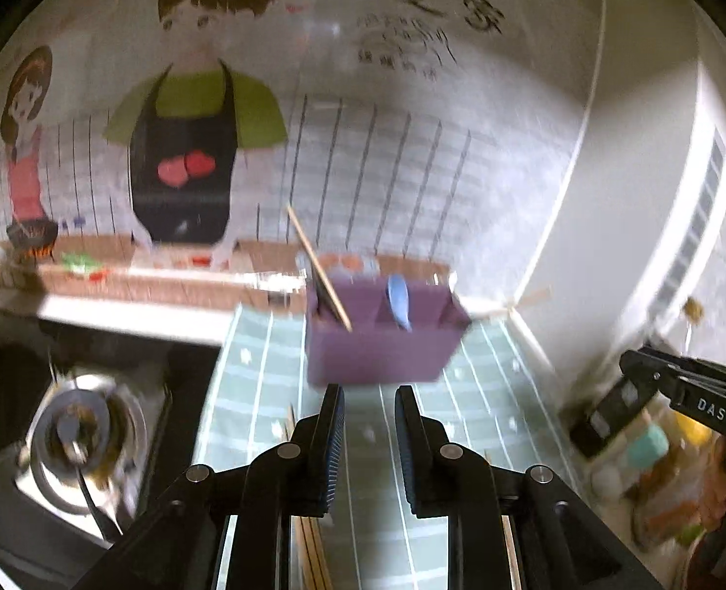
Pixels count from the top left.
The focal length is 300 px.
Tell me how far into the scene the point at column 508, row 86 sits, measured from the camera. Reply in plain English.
Somewhere near 288 mm.
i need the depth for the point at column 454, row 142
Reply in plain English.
The point at column 454, row 142 sits about 336 mm away.
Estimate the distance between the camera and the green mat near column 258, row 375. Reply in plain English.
It's 342 mm away.
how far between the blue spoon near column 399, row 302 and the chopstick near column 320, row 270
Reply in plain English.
Estimated: 104 mm.
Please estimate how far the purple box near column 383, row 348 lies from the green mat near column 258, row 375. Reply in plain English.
About 156 mm.
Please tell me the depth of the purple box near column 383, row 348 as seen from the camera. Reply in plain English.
It's 323 mm away.
